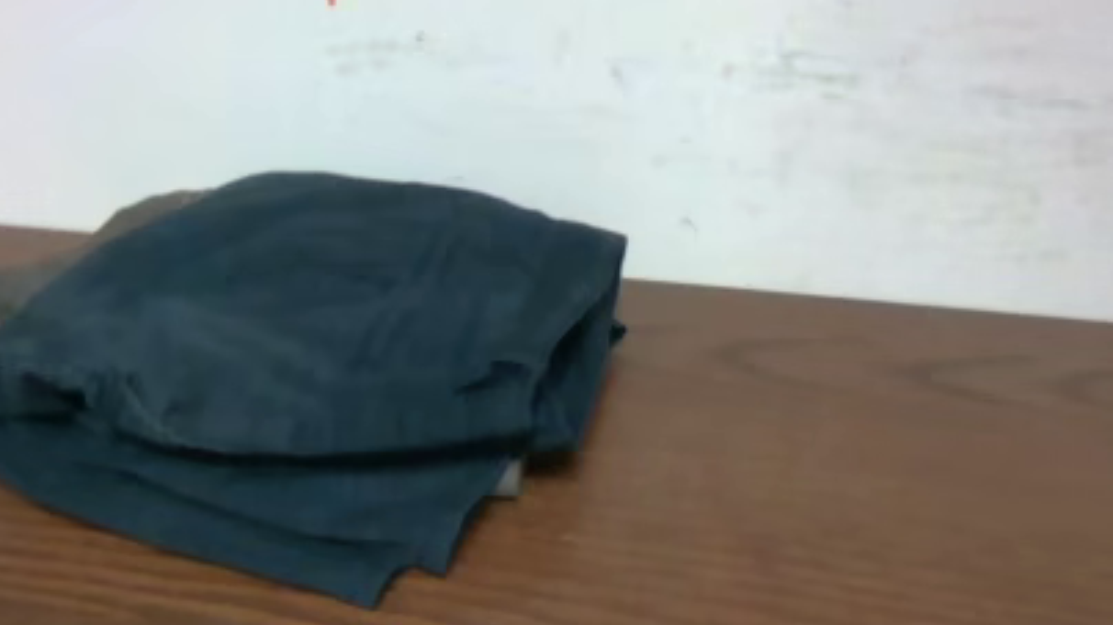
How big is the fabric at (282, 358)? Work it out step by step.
Actual span ≈ 25.4 cm
Opposite edges: (42, 289), (576, 444)
Apparent span = √((576 − 42)² + (444 − 289)²) = 556 px
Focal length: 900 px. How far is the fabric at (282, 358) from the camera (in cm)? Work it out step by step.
Distance = focal length × actual span / apparent span = 900 × 25.4 / 556 = 41.1 cm
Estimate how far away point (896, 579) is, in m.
0.37
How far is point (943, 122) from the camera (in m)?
0.55
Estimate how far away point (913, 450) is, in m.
0.46
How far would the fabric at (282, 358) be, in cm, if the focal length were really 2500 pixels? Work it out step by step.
Distance = focal length × actual span / apparent span = 2500 × 25.4 / 556 = 114.2 cm
